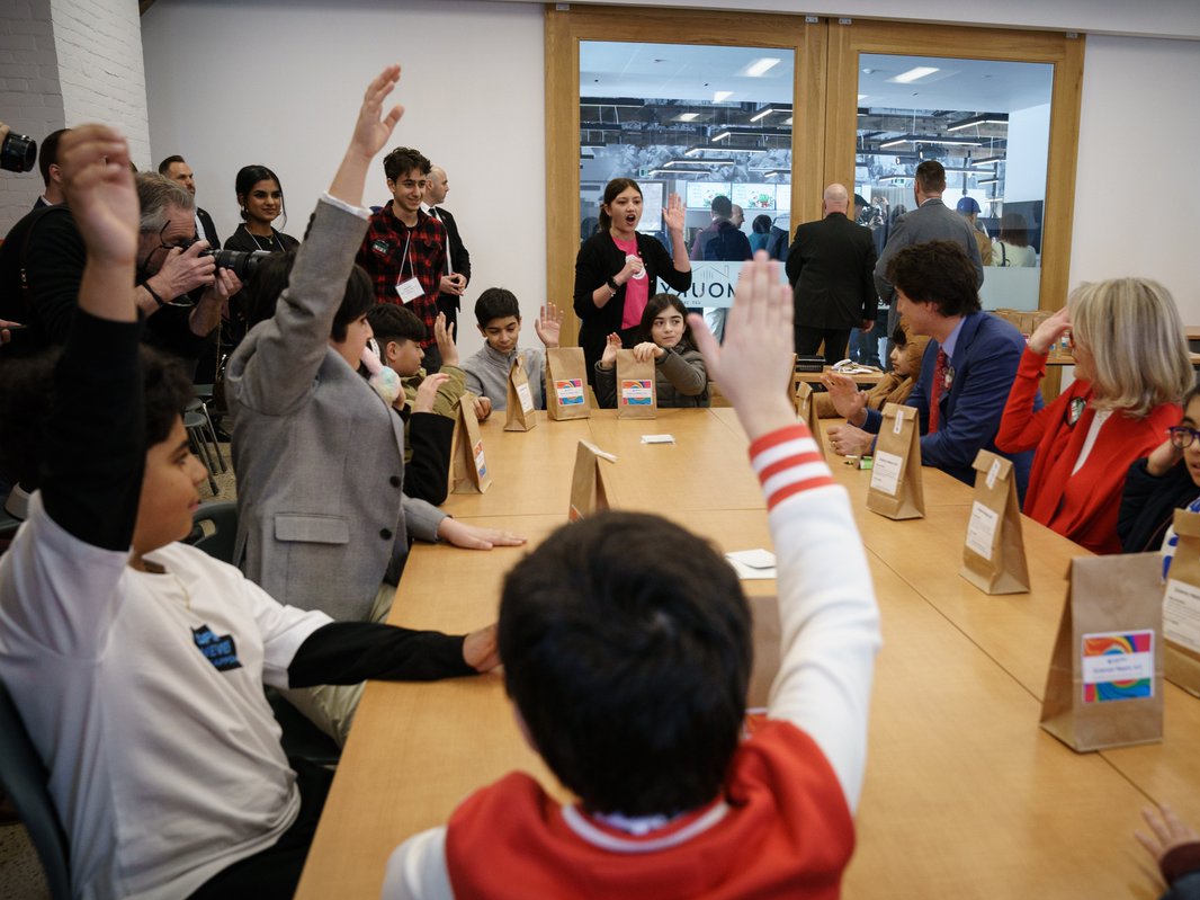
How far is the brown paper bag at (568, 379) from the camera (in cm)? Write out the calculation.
Edge pixels: (567, 347), (569, 419)
Real size ≈ 26.5 cm
Size in the image = sqrt((569 - 567)^2 + (419 - 347)^2) = 72 px
Focal length ≈ 980 px
Distance = focal length * real size / size in the image = 980 * 26.5 / 72 = 360.7 cm
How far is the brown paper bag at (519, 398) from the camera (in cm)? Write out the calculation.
Edge pixels: (519, 355), (519, 431)
Real size ≈ 26.1 cm
Size in the image = 431 - 355 = 76 px
Distance = focal length * real size / size in the image = 980 * 26.1 / 76 = 336.6 cm
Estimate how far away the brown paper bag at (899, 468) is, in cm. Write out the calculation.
Edge pixels: (889, 402), (896, 520)
Real size ≈ 27.7 cm
Size in the image = sqrt((896 - 889)^2 + (520 - 402)^2) = 118 px
Distance = focal length * real size / size in the image = 980 * 27.7 / 118 = 230.1 cm
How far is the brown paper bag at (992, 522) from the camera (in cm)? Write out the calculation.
Edge pixels: (980, 451), (997, 595)
Real size ≈ 26.9 cm
Size in the image = sqrt((997 - 980)^2 + (595 - 451)^2) = 145 px
Distance = focal length * real size / size in the image = 980 * 26.9 / 145 = 181.8 cm
